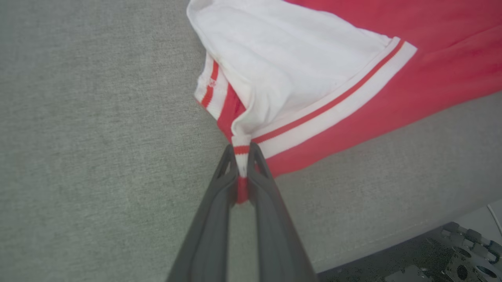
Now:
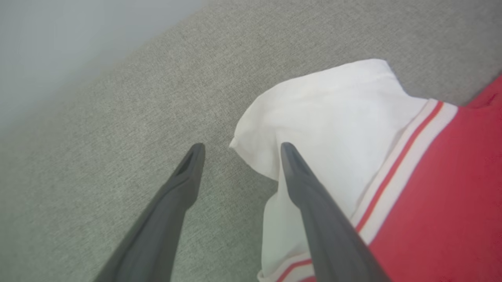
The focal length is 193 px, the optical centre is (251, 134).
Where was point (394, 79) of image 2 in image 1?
out of view
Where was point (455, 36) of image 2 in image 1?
out of view
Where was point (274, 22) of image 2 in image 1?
out of view
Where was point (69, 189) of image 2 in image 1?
out of view
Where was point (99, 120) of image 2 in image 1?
out of view
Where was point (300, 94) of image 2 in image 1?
out of view
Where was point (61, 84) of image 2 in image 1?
out of view
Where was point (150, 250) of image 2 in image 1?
on the gripper
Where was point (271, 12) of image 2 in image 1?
out of view
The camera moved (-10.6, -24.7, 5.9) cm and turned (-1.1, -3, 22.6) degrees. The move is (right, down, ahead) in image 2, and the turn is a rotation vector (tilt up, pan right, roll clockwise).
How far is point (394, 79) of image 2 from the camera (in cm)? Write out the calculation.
In image 1: out of view, so can't triangulate
Depth ≈ 13.8 cm
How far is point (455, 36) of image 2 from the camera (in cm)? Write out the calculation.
In image 1: out of view, so can't triangulate
Depth ≈ 15.2 cm
